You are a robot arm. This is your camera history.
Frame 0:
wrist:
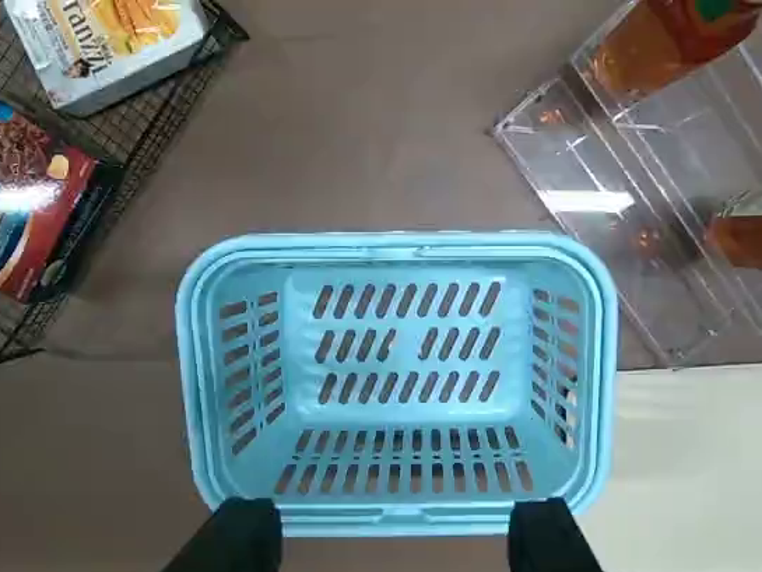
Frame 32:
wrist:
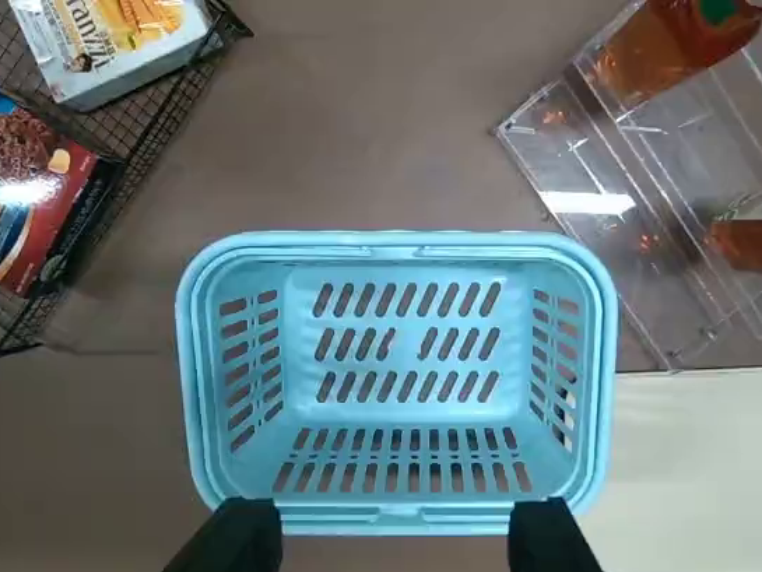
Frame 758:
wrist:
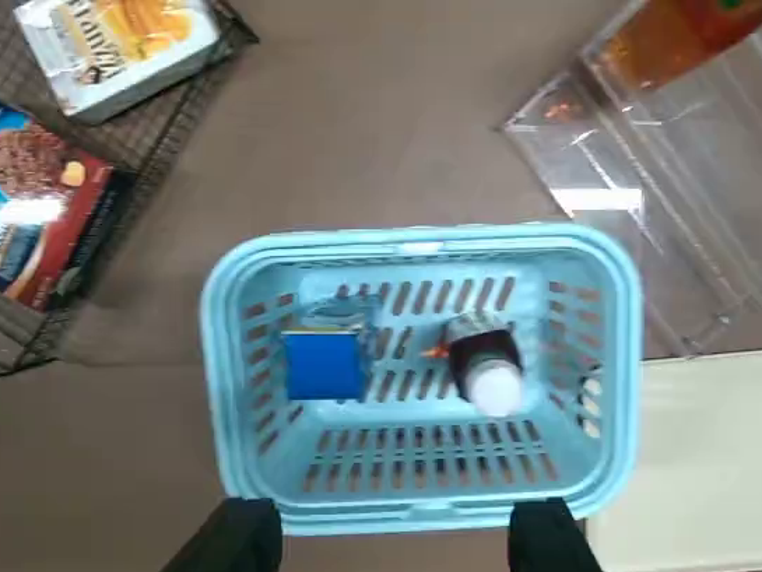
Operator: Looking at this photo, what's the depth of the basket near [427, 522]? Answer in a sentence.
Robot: It's about 0.422 meters away.
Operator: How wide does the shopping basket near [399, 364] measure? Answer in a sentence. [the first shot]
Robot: That'd be about 0.322 meters.
